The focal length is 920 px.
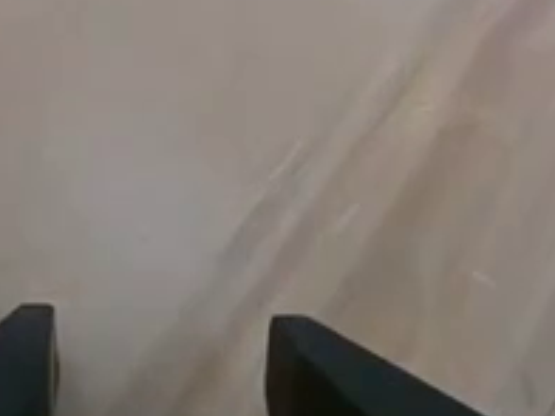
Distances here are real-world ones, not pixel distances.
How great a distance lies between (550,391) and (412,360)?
0.079 ft

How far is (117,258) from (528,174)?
0.224 ft

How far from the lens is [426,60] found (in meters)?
0.144

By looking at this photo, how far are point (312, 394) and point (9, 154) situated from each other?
47 millimetres

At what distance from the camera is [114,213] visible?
0.378ft

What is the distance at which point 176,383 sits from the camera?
116mm

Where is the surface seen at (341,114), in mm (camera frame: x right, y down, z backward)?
(8, -13, -135)

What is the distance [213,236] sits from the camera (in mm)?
122

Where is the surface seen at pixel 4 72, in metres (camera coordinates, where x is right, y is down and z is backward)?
(-0.034, -0.017, -0.111)

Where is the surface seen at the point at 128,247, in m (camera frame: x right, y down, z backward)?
(-0.019, 0.005, -0.115)

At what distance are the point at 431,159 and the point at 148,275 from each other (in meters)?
0.048

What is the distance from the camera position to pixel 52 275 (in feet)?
0.360

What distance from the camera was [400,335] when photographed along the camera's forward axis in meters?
0.133

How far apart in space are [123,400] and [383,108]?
0.058m

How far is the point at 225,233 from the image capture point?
122 mm

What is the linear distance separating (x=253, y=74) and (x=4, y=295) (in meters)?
0.047

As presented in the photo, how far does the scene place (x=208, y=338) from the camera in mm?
119

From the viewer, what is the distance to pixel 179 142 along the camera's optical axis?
0.398ft
